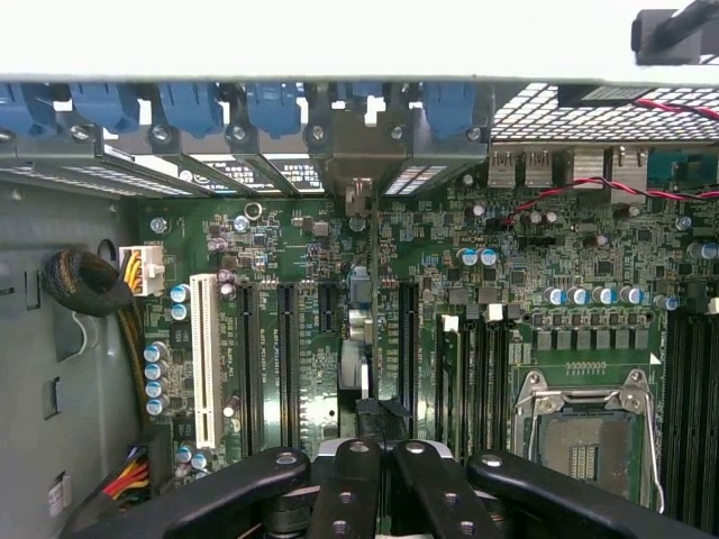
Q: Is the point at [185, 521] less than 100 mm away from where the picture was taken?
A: Yes.
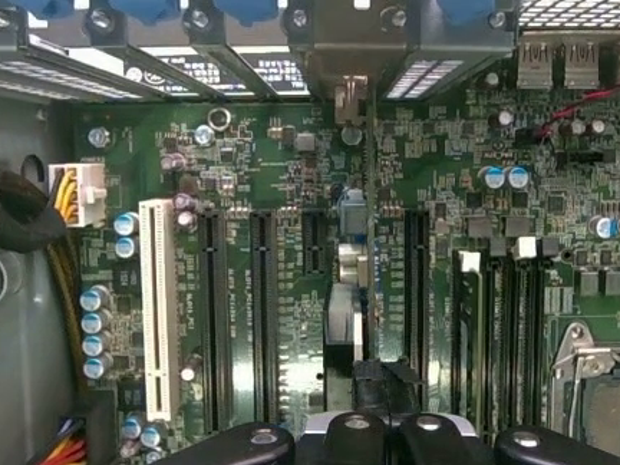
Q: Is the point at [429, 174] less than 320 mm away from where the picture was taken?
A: Yes.
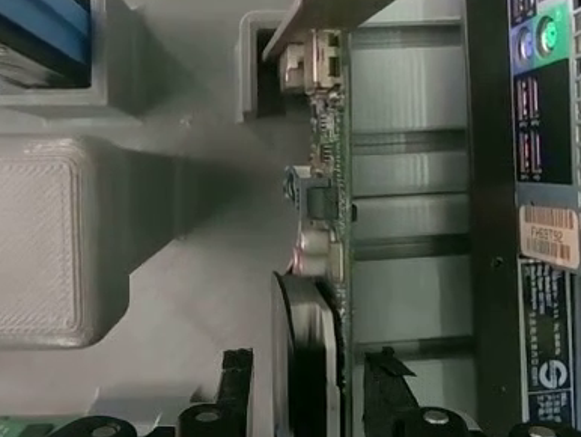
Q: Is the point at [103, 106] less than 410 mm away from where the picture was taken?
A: Yes.
